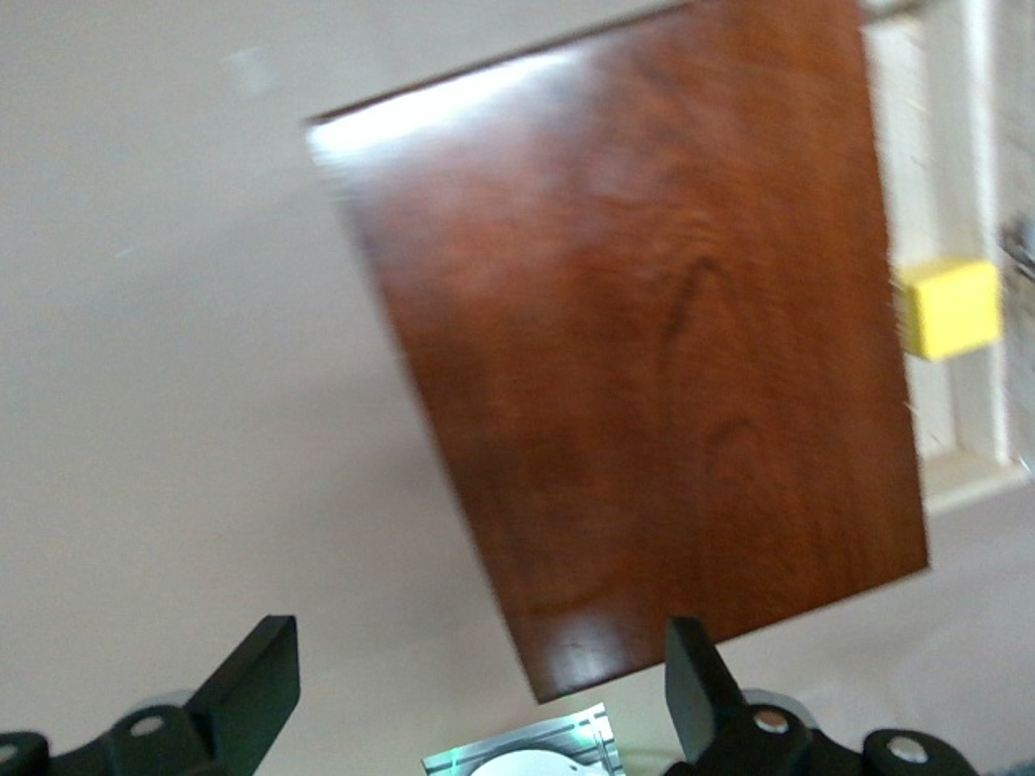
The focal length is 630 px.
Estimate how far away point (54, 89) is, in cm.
43.4
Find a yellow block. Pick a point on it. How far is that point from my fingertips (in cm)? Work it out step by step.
Where the fingertips would meet: pixel (483, 632), depth: about 16.4 cm
Yellow block: pixel (950, 314), depth: about 37.8 cm
Forward = object depth - fingertip depth = 37.8 - 16.4 = 21.4 cm
Right of the fingertips: about 27.1 cm
Down from the fingertips: about -11.1 cm
Distance = sqrt(forward^2 + right^2 + down^2) = sqrt(21.4^2 + 27.1^2 + (-11.1)^2) = 36.3 cm
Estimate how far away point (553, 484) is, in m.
0.33
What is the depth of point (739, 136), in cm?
29.3
